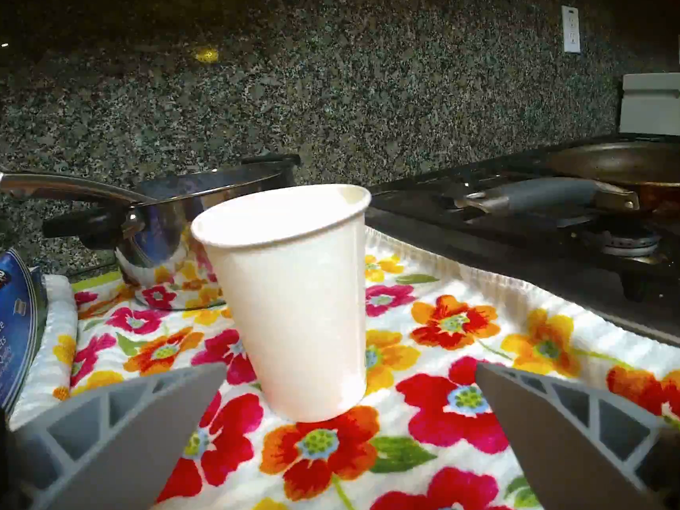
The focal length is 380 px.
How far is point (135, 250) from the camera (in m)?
0.326
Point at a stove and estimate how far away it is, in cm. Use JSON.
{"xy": [678, 280], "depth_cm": 22.2}
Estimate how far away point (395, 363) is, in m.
0.230
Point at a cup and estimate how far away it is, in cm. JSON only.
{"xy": [284, 251], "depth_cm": 14.8}
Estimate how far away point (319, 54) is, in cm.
59.2
